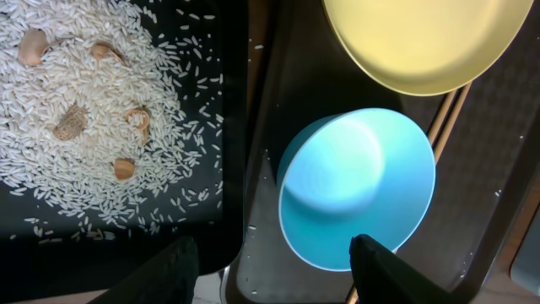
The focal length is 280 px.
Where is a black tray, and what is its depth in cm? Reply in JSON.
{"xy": [68, 267], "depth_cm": 17.4}
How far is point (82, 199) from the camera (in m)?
0.183
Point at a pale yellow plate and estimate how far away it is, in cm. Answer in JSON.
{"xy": [424, 45], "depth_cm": 21.9}
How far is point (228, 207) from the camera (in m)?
0.208
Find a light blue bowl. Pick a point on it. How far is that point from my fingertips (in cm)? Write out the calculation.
Where the fingertips would meet: pixel (269, 249), depth ~ 9.5 cm
Light blue bowl: pixel (357, 169), depth ~ 23.3 cm
Forward = object depth - fingertip depth = 23.3 - 9.5 = 13.8 cm
Right of the fingertips ~ 7.3 cm
Down from the fingertips ~ -2.0 cm
Straight-line distance = sqrt(forward**2 + right**2 + down**2) = sqrt(13.8**2 + 7.3**2 + (-2.0)**2) = 15.7 cm
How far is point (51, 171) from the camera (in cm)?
17.3
